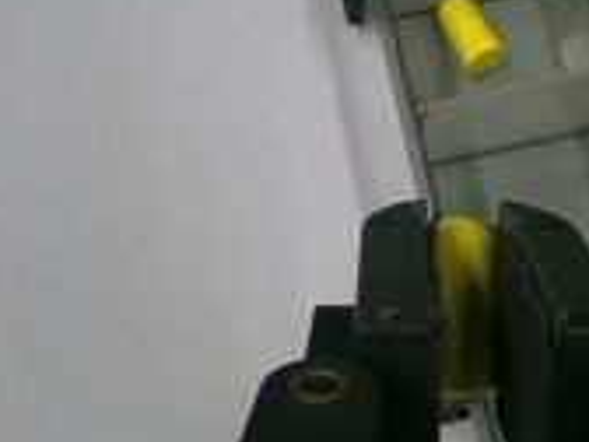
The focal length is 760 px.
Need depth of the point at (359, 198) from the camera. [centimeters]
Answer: 21.9 centimeters
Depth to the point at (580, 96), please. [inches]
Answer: 7.3 inches
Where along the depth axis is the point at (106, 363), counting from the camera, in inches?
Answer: 8.6 inches
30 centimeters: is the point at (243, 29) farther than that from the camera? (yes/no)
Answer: no
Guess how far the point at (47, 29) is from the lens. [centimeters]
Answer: 24.8 centimeters
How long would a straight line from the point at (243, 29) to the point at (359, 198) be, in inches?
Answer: 2.6 inches
